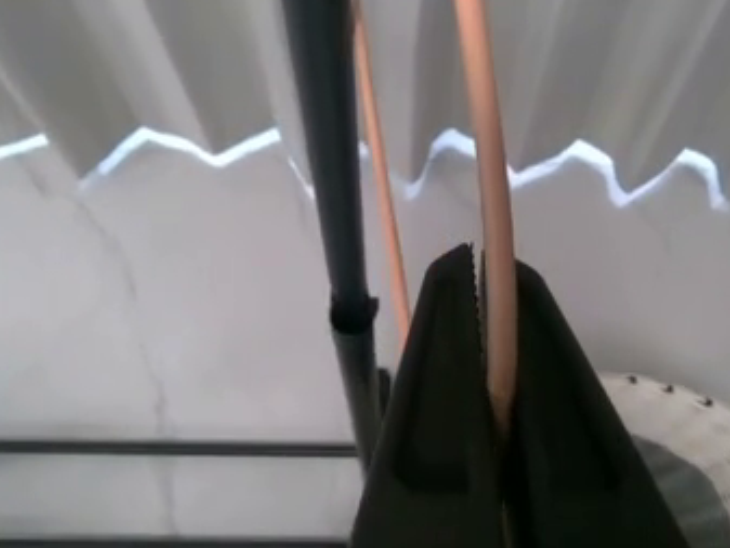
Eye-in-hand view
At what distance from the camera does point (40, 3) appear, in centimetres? Around 102.7 centimetres.
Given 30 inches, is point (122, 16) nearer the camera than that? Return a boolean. False
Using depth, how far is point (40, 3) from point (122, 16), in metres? Around 0.110 metres.
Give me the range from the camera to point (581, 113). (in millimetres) Around 1158 millimetres.
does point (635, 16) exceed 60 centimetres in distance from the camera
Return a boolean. True
